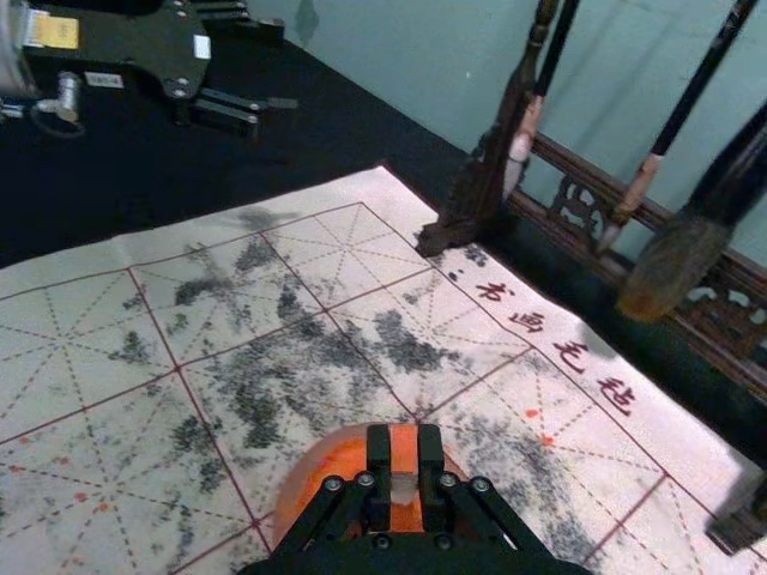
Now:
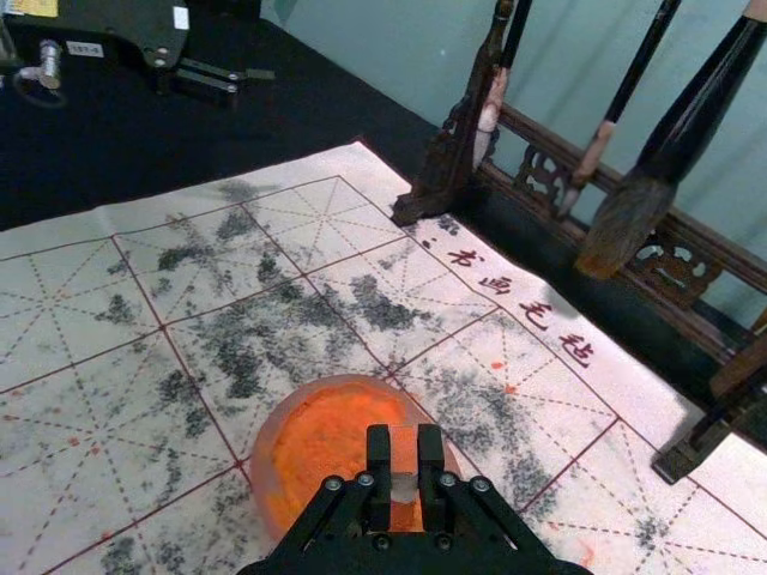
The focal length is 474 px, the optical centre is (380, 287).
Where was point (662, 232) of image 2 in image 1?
[713, 274]
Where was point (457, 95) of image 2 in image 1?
[485, 120]
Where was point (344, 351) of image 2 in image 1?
[368, 395]
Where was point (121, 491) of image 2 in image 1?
[130, 555]
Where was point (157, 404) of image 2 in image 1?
[170, 454]
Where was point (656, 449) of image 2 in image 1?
[710, 513]
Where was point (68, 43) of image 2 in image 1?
[87, 74]
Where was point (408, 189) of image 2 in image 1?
[434, 218]
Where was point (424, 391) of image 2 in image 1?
[454, 441]
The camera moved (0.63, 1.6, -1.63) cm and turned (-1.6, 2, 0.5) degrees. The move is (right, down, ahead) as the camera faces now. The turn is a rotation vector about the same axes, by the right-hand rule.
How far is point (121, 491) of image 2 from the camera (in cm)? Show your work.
Same point in image 1: (130, 555)
Lens distortion: small
Without the rotation = (130, 555) rotated by (1.6, -2, -0.5) degrees = (115, 545)
Disparity in y = 545 − 491 = 54 px
Pixels from centre = 545 − 287 = 258 px
Depth = (focal length × move down − pixels from centre × move ahead) / disparity = (474 × 1.6 − 258 × (-1.63)) / 54 = (758.4 − (-420.54)) / 54 = 1178.94 / 54 = 21.8 cm
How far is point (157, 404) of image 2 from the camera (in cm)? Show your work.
Same point in image 1: (170, 454)
Lens distortion: small
Without the rotation = (170, 454) rotated by (1.6, -2, -0.5) degrees = (153, 444)
Disparity in y = 444 − 404 = 40 px
Pixels from centre = 444 − 287 = 157 px
Depth = (focal length × move down − pixels from centre × move ahead) / disparity = (474 × 1.6 − 157 × (-1.63)) / 40 = (758.4 − (-255.91)) / 40 = 1014.31 / 40 = 25.4 cm
